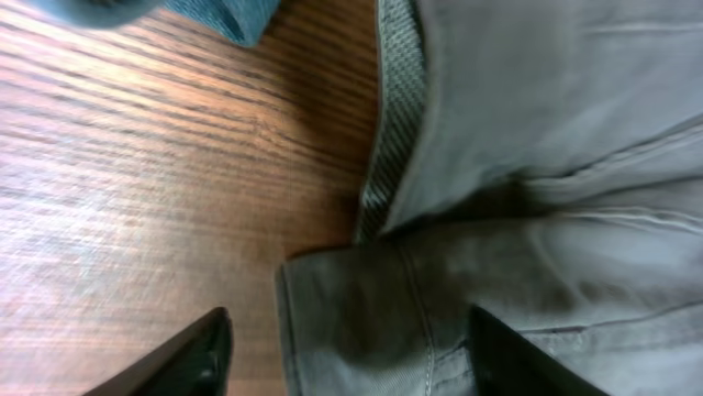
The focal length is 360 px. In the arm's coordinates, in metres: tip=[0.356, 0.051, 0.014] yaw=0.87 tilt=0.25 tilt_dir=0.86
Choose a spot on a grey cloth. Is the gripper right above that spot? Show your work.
Grey cloth: at (543, 227)
Spot straight below the gripper: (342, 305)
Error right in the image: about 0.073 m
Error up in the image: about 0.010 m
Image right, in the arm's axes = (cos(yaw), sin(yaw)) = (cos(0.87), sin(0.87)) = (0.645, 0.764)
Image up, in the arm's axes = (-sin(yaw), cos(yaw)) = (-0.764, 0.645)
Move = error right * image right + error up * image up = 0.073 * (0.645, 0.764) + 0.010 * (-0.764, 0.645) = (0.039, 0.062) m
Goal = tip + move = (0.356, 0.051) + (0.039, 0.062) = (0.395, 0.113) m
Distance to move = sqrt(0.039^2 + 0.062^2) = 0.073 m
Lined up (within 0.02 m)? 0.073 >= 0.02, so no
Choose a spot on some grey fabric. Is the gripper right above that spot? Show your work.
Grey fabric: at (401, 58)
Spot straight below the gripper: (342, 305)
Error right in the image: about 0.019 m
Error up in the image: about 0.064 m
Image right, in the arm's axes = (cos(yaw), sin(yaw)) = (cos(0.87), sin(0.87)) = (0.645, 0.764)
Image up, in the arm's axes = (-sin(yaw), cos(yaw)) = (-0.764, 0.645)
Move = error right * image right + error up * image up = 0.019 * (0.645, 0.764) + 0.064 * (-0.764, 0.645) = (-0.037, 0.056) m
Goal = tip + move = (0.356, 0.051) + (-0.037, 0.056) = (0.319, 0.107) m
Distance to move = sqrt((-0.037)^2 + 0.056^2) = 0.067 m
Lined up (within 0.02 m)? 0.067 >= 0.02, so no
